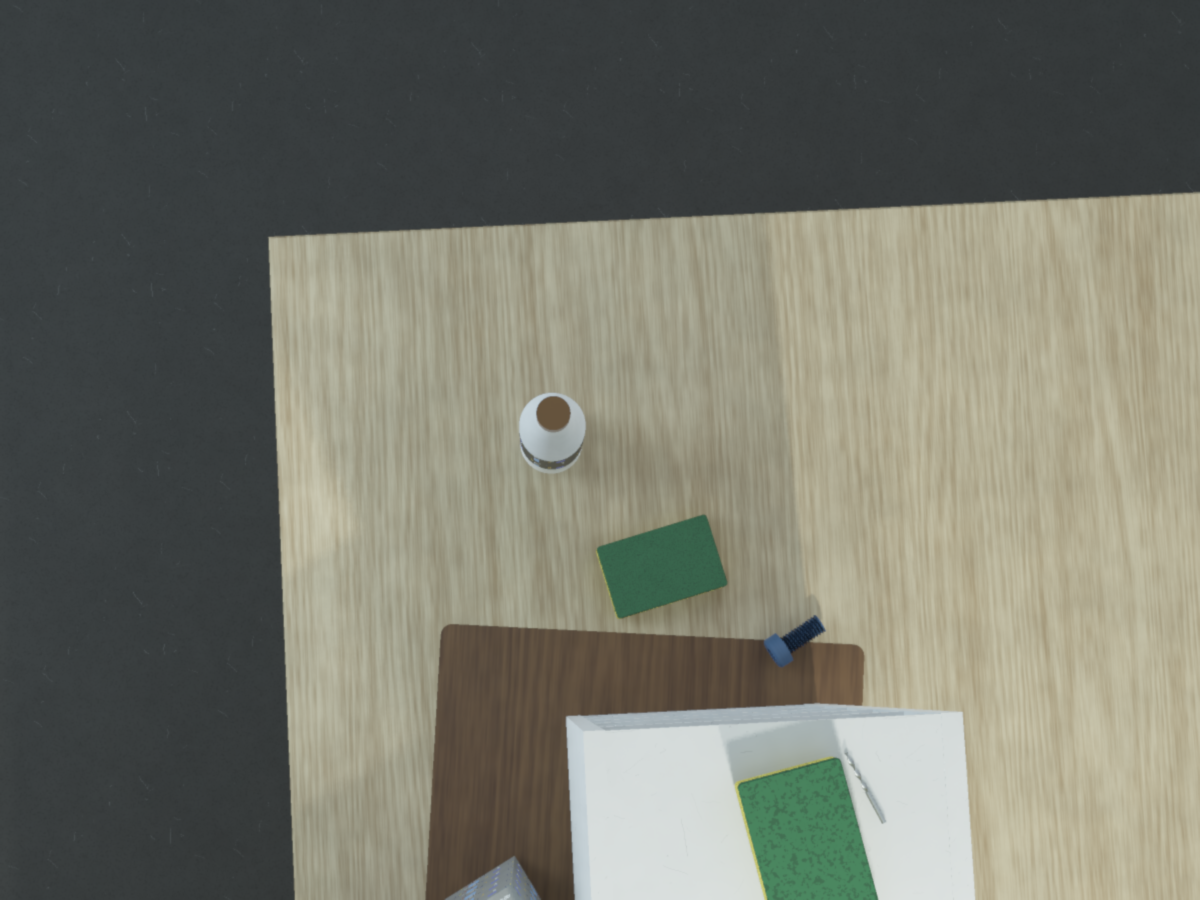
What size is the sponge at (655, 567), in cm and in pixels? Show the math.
Real span ~ 10.9 cm
Opposite edges: (606, 583), (716, 549)
Span in the image = sqrt((716 - 606)**2 + (583 - 549)**2) = 115 px
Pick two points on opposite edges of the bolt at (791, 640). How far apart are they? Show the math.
Real span ~ 5.8 cm
Opposite edges: (770, 655), (820, 622)
Span in the image = sqrt((820 - 770)**2 + (655 - 622)**2) = 60 px
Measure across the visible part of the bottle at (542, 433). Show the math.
Real span ~ 5.7 cm
Opposite edges: (520, 433), (584, 433)
Span in the image = 584 - 520 = 64 px
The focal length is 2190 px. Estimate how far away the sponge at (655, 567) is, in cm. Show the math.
Distance = focal length * real span / span in the image = 2190 * 10.9 / 115 = 207.6 cm
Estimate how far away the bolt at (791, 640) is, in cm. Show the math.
Distance = focal length * real span / span in the image = 2190 * 5.8 / 60 = 211.7 cm
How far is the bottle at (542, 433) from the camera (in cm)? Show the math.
Distance = focal length * real span / span in the image = 2190 * 5.7 / 64 = 195.0 cm
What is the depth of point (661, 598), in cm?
207.6
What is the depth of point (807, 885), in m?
1.347
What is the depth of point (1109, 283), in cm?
215.1
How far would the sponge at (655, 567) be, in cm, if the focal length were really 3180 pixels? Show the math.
Distance = focal length * real span / span in the image = 3180 * 10.9 / 115 = 301.4 cm
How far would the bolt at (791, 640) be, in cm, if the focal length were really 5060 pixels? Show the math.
Distance = focal length * real span / span in the image = 5060 * 5.8 / 60 = 489.1 cm
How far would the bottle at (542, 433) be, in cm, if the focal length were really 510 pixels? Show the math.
Distance = focal length * real span / span in the image = 510 * 5.7 / 64 = 45.4 cm
